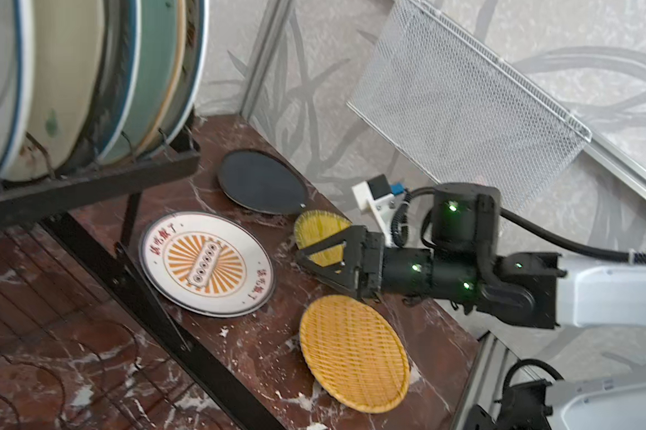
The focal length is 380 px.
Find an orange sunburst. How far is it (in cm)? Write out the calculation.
Location: (185, 246)
Opposite edges: (170, 242), (238, 287)
Span in the image = √((238 − 170)² + (287 − 242)²) = 82 px
Actual span ≈ 10.9 cm
Depth = focal length × actual span ÷ span in the image = 380 × 10.9 ÷ 82 = 50.5 cm
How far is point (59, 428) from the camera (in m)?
0.326
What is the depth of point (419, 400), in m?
0.570
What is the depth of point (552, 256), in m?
0.396
